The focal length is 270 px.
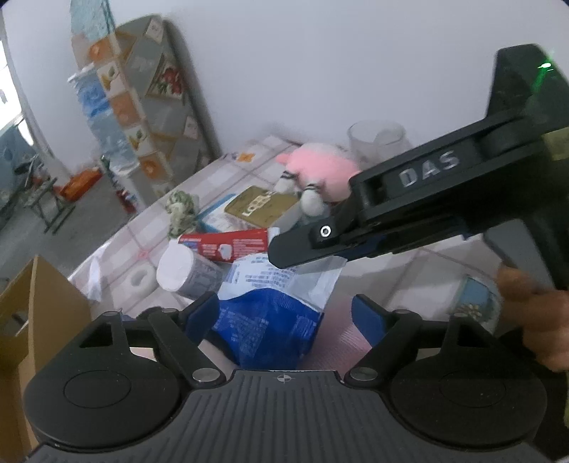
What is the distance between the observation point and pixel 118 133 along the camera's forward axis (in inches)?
28.15

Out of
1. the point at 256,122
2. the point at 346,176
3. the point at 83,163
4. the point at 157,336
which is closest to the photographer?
the point at 157,336

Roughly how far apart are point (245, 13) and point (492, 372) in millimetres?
552

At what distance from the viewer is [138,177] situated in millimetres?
810

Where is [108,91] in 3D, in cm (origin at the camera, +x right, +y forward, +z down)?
(-45.0, 49.4, -36.4)

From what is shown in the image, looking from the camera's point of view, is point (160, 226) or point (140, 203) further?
point (140, 203)

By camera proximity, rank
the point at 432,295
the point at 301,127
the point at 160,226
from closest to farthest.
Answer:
the point at 432,295
the point at 160,226
the point at 301,127

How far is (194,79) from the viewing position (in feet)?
1.966

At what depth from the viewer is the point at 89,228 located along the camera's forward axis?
50.77 inches

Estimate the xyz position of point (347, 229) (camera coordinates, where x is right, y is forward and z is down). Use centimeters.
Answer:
(2.4, 10.5, -0.2)

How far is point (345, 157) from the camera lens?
0.298m

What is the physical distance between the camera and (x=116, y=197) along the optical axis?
1446mm

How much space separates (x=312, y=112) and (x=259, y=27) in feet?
0.615

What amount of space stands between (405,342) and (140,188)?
0.957m

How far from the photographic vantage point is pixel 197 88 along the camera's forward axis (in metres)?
0.620

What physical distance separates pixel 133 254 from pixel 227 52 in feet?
1.438

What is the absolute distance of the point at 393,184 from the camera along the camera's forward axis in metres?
0.084

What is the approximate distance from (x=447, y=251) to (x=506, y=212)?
181 millimetres

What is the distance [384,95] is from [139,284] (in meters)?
0.416

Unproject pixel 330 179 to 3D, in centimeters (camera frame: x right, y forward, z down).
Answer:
(4.9, 29.3, -6.3)

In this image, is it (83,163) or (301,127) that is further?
(83,163)

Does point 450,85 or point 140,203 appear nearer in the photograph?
point 450,85

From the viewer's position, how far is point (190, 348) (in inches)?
2.84
